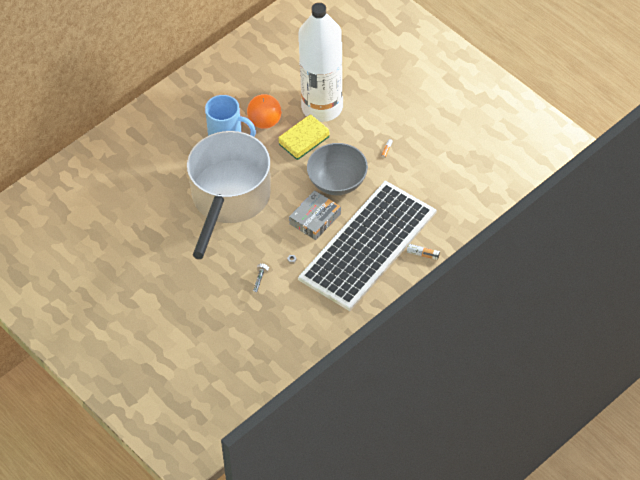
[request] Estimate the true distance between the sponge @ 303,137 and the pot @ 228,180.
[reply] 0.18 m.
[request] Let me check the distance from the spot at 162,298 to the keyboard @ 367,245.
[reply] 0.43 m.
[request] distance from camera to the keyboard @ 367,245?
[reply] 3.99 m.
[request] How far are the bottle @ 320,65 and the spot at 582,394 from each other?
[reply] 0.97 m.
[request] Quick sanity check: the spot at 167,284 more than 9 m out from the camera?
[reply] No.
